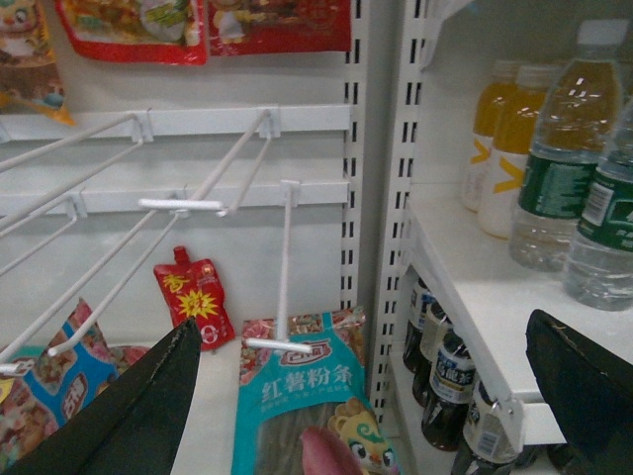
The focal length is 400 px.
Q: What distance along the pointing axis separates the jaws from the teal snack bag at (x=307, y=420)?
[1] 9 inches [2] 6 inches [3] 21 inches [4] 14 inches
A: [1]
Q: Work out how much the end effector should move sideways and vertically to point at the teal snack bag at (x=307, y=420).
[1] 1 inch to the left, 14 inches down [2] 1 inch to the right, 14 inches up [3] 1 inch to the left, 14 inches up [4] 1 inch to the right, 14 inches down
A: [1]
